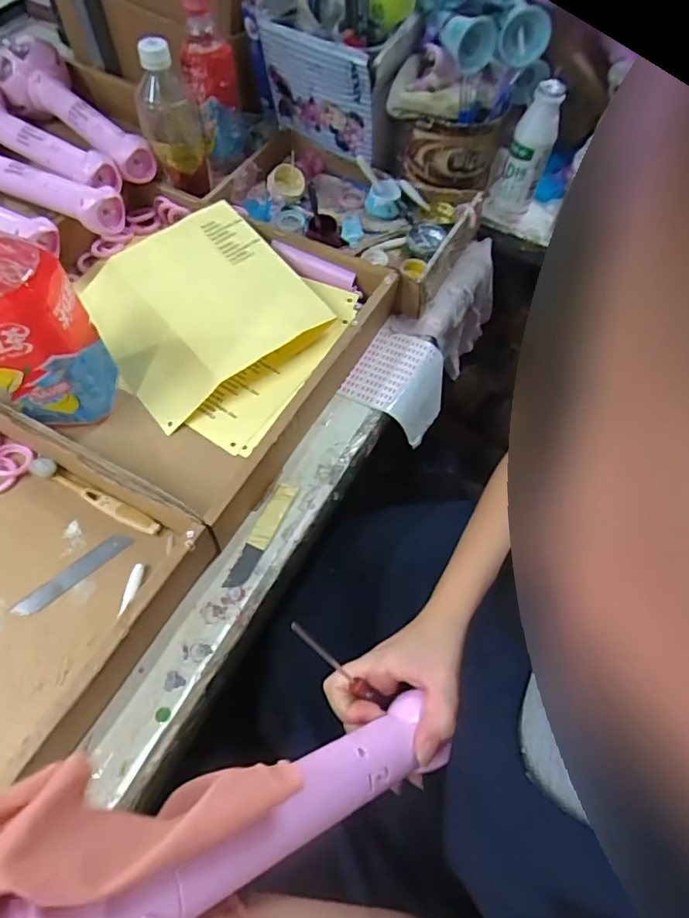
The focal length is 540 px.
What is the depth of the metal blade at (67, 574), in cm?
45.4
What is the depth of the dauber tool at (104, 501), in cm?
48.0
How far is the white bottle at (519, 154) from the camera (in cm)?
67.9
